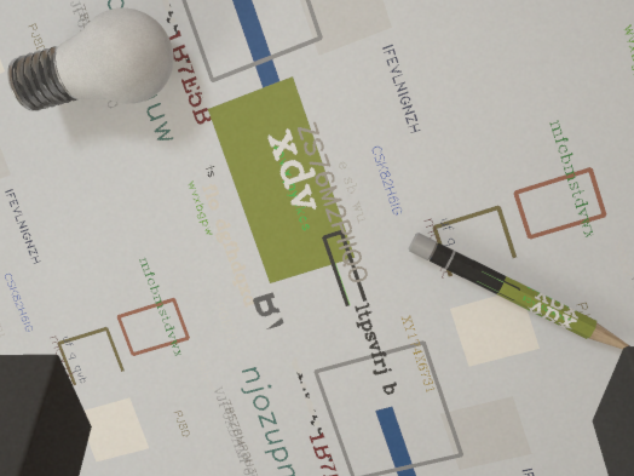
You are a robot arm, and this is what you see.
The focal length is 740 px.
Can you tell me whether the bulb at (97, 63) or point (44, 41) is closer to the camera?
bulb at (97, 63)
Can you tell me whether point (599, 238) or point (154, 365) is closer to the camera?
point (599, 238)
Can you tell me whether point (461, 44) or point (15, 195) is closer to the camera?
point (461, 44)
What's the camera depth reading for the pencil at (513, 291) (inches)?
12.7
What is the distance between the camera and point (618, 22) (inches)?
11.9
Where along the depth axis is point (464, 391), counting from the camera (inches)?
13.6
